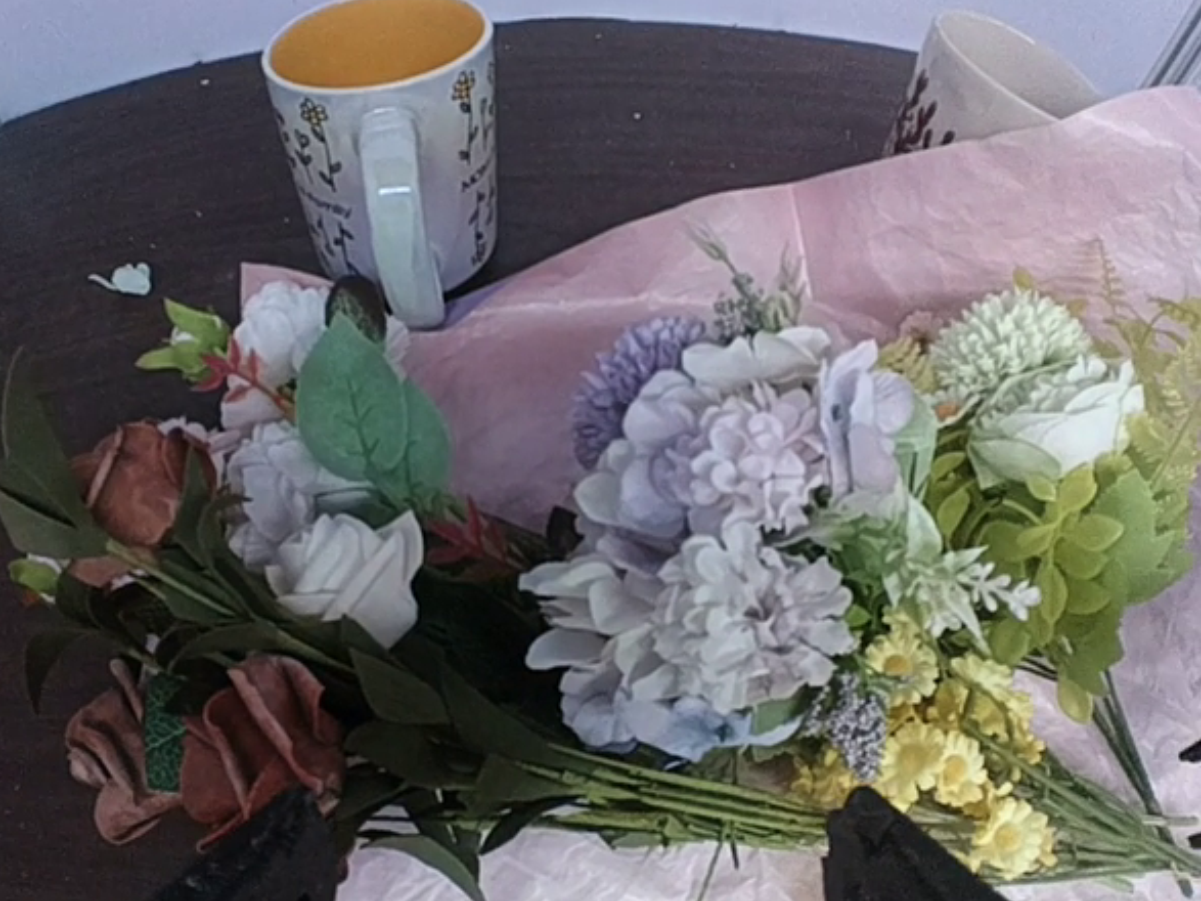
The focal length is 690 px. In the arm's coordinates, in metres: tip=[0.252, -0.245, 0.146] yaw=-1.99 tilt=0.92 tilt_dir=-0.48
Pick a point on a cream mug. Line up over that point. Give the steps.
Cream mug: at (379, 117)
Going straight down, the gripper lands at: (548, 824)
Error right in the picture ≈ -0.066 m
Error up in the picture ≈ 0.203 m
Picture right, in the arm's axes = (cos(yaw), sin(yaw)) = (cos(-1.99), sin(-1.99)) = (-0.407, -0.913)
Picture up, in the arm's axes = (-sin(yaw), cos(yaw)) = (0.913, -0.407)
Move = error right × picture right + error up × picture up = -0.066 × (-0.407, -0.913) + 0.203 × (0.913, -0.407) = (0.212, -0.022) m
Target = tip + move = (0.252, -0.245) + (0.212, -0.022) = (0.464, -0.267) m
Length of the move = √(0.212² + (-0.022)²) = 0.213 m
Already lined up (within 0.02 m)? 0.213 ≥ 0.02, so no
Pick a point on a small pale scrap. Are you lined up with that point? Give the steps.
Small pale scrap: at (129, 279)
Going straight down, the gripper lands at: (548, 824)
Error right in the picture ≈ -0.226 m
Error up in the picture ≈ 0.232 m
Picture right, in the arm's axes = (cos(yaw), sin(yaw)) = (cos(-1.99), sin(-1.99)) = (-0.407, -0.913)
Picture up, in the arm's axes = (-sin(yaw), cos(yaw)) = (0.913, -0.407)
Move = error right × picture right + error up × picture up = -0.226 × (-0.407, -0.913) + 0.232 × (0.913, -0.407) = (0.304, 0.112) m
Target = tip + move = (0.252, -0.245) + (0.304, 0.112) = (0.556, -0.133) m
Length of the move = √(0.304² + 0.112²) = 0.324 m
Lined up (within 0.02 m)? 0.324 ≥ 0.02, so no
